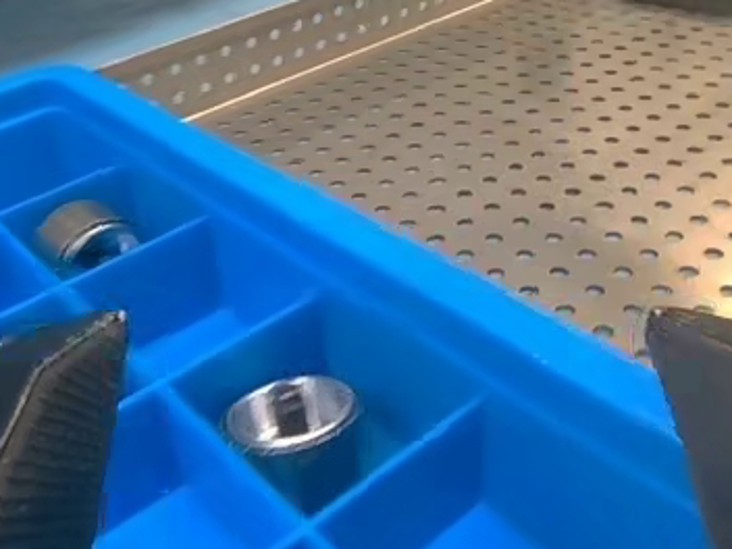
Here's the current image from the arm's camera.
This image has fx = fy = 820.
[request] Find the distance between the point at [398, 138] and the point at [48, 258]. Use centimeters. Roughly is fine. Just the number.
[reply] 18
[request] how far away is the point at [48, 258] from the camera in this shot
Use centimeters. Roughly is fine. Just the number.
[reply] 26
[request] Is the point at [398, 138] nearer to the camera than the point at [358, 304], or the other way round?
[reply] point at [358, 304]
[request] What depth does the camera see the point at [358, 256] at? Use centimeters. Roughly is fine. Just the number.
[reply] 20
